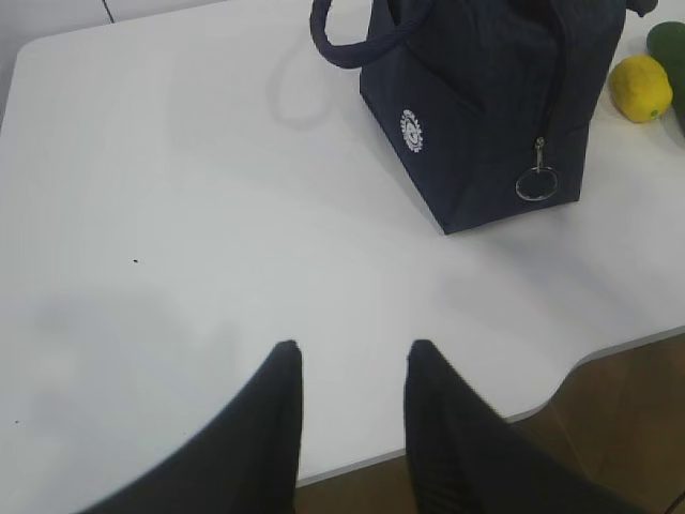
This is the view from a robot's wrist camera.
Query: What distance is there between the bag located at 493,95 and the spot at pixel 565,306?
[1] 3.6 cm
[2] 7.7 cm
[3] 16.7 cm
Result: 3
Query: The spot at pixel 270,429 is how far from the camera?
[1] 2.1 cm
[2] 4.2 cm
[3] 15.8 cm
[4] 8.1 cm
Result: 4
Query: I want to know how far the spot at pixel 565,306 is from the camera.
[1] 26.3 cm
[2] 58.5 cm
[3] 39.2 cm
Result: 3
